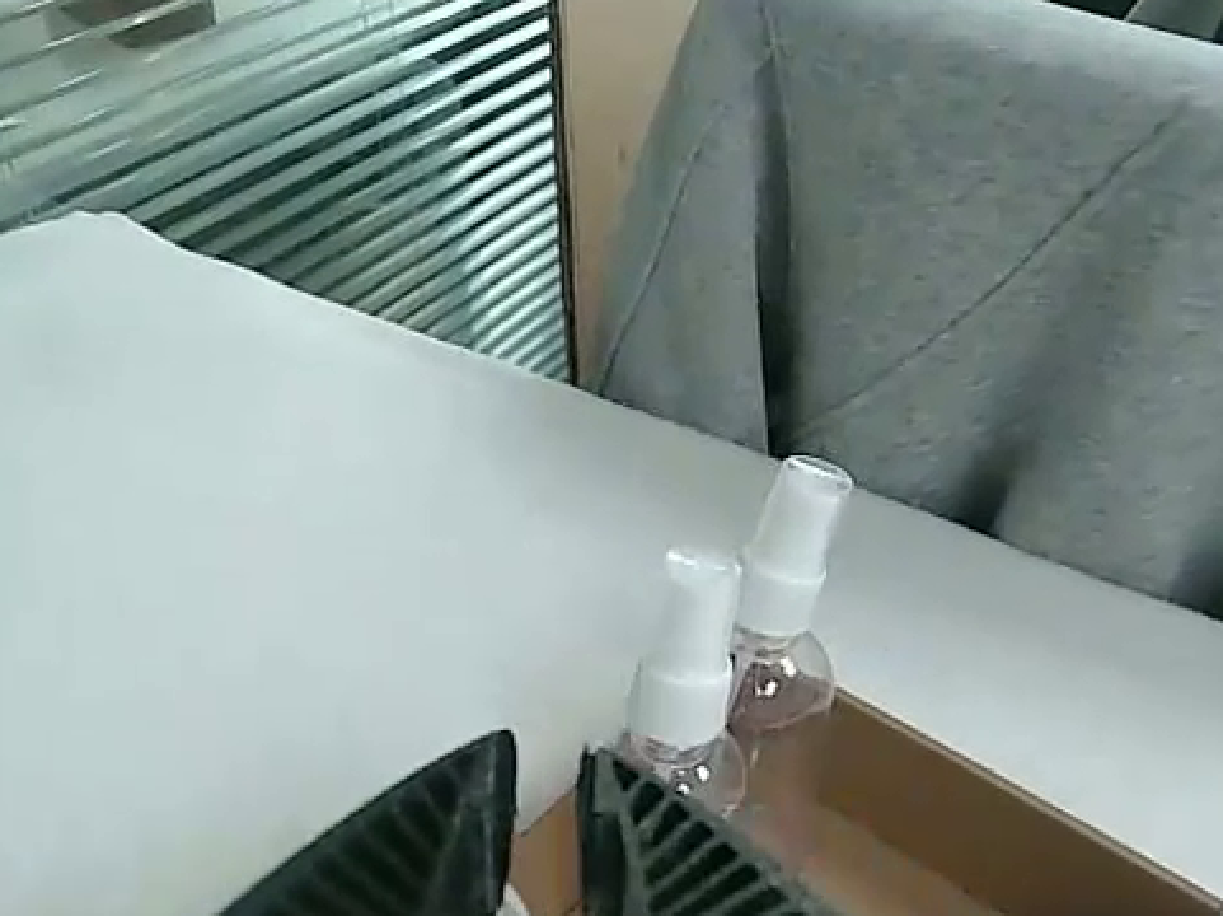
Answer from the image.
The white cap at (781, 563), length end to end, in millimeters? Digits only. 48
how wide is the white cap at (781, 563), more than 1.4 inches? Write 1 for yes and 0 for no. 0
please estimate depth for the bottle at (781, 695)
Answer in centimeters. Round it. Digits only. 32
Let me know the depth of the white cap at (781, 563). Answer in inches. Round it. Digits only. 12
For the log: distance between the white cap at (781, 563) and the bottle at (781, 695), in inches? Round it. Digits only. 2
